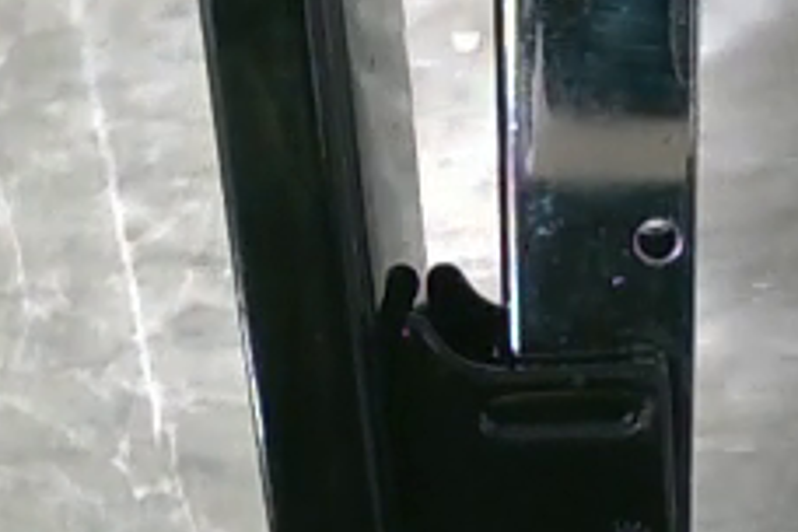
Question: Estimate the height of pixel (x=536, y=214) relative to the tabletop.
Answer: Its height is 10.6 cm.

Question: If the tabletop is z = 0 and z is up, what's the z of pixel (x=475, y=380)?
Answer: Its height is 11.0 cm.

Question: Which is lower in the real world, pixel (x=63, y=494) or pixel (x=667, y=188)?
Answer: Pixel (x=63, y=494) is lower.

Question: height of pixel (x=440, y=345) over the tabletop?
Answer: It's 11.0 cm up.

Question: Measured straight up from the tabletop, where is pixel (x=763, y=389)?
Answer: It's 0.0 cm up.

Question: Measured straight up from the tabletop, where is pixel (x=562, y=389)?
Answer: Its height is 10.8 cm.

